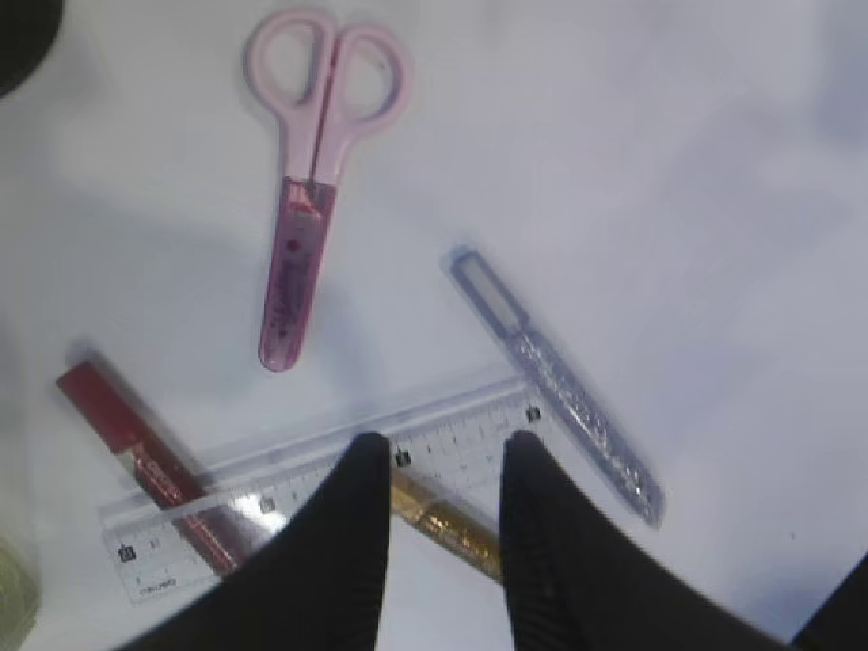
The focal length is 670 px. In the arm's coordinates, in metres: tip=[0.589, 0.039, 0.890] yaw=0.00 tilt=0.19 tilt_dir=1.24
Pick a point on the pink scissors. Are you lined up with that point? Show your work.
Pink scissors: pixel (309, 178)
Spot straight below the gripper: (421, 327)
Offset right in the image ≈ -0.039 m
Offset up in the image ≈ 0.053 m
Image right, in the arm's axes = (cos(yaw), sin(yaw)) = (cos(0.00), sin(0.00)) = (1.000, 0.000)
Image up, in the arm's axes = (-sin(yaw), cos(yaw)) = (0.000, 1.000)
Move = offset right × image right + offset up × image up = -0.039 × (1.000, 0.000) + 0.053 × (0.000, 1.000) = (-0.039, 0.053) m
Goal = tip + move = (0.589, 0.039) + (-0.039, 0.053) = (0.550, 0.092) m
Distance to move = √((-0.039)² + 0.053²) = 0.066 m
Lined up (within 0.02 m)? 0.066 ≥ 0.02, so no
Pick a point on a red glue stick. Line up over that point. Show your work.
Red glue stick: pixel (151, 463)
Spot straight below the gripper: (421, 327)
Offset right in the image ≈ -0.095 m
Offset up in the image ≈ -0.045 m
Image right, in the arm's axes = (cos(yaw), sin(yaw)) = (cos(0.00), sin(0.00)) = (1.000, 0.000)
Image up, in the arm's axes = (-sin(yaw), cos(yaw)) = (0.000, 1.000)
Move = offset right × image right + offset up × image up = -0.095 × (1.000, 0.000) + (-0.045) × (0.000, 1.000) = (-0.095, -0.045) m
Goal = tip + move = (0.589, 0.039) + (-0.095, -0.045) = (0.494, -0.006) m
Distance to move = √((-0.095)² + (-0.045)²) = 0.105 m
Already lined up (within 0.02 m)? 0.105 ≥ 0.02, so no
